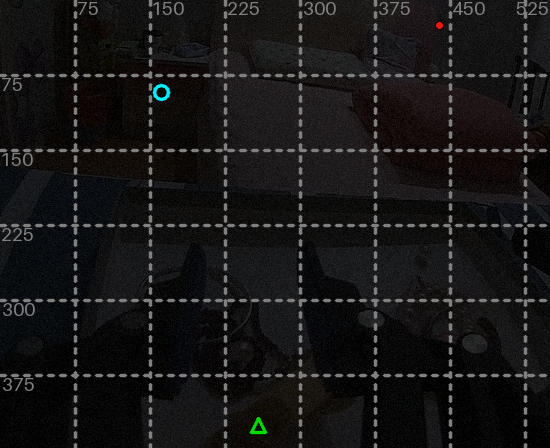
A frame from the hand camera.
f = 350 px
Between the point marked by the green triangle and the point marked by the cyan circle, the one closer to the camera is the point marked by the green triangle.
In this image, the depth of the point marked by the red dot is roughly 2000 mm.
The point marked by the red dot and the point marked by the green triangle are 2644 mm apart.
